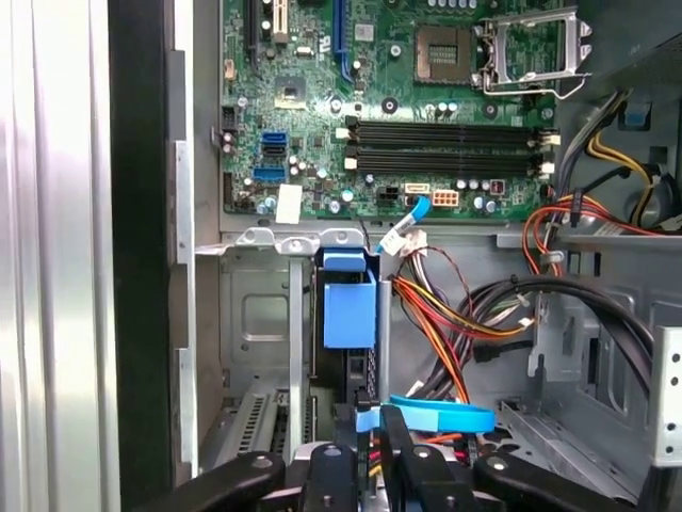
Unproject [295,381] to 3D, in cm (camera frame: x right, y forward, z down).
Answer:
(-1.9, 17.4, 4.9)

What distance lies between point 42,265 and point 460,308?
30.8cm

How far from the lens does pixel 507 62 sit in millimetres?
304

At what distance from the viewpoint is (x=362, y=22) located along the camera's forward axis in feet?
0.976

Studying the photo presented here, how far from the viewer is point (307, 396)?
6.97 inches

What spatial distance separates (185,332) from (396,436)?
0.279 feet

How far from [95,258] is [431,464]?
30.0cm

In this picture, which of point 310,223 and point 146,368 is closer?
point 146,368

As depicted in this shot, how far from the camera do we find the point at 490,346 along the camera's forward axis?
33.2 centimetres

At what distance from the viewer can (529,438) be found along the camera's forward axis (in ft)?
0.924

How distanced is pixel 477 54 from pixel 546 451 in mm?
273

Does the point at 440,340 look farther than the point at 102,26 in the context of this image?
No

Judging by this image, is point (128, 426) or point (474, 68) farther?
point (474, 68)

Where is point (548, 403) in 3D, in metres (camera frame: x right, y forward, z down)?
(0.159, 0.321, 0.109)

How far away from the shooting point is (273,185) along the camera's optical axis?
0.298 m

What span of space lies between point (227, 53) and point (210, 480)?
0.280m

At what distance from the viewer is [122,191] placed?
14.5 centimetres

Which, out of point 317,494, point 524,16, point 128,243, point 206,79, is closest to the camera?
point 317,494

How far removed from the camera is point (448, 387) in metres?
0.263

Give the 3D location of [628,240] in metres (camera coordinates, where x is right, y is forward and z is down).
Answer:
(0.159, 0.231, -0.012)

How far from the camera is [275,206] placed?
29.9cm

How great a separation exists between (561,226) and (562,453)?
0.151 m

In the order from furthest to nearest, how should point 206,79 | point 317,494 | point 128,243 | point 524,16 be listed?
1. point 524,16
2. point 206,79
3. point 128,243
4. point 317,494
